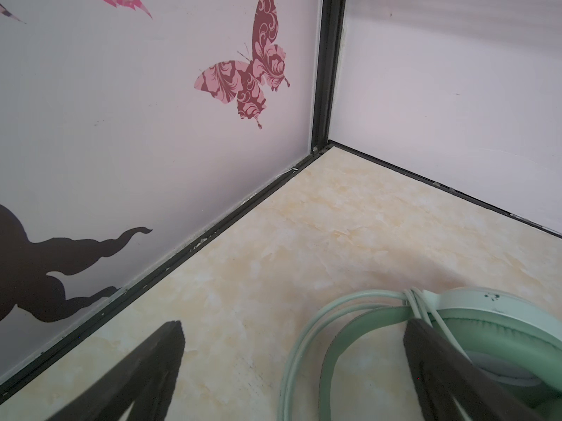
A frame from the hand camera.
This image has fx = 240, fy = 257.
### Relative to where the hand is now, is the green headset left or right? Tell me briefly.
Looks like right.

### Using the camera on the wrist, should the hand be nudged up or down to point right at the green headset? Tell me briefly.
That's a move down.

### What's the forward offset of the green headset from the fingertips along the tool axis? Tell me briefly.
Close to 4.1 cm.

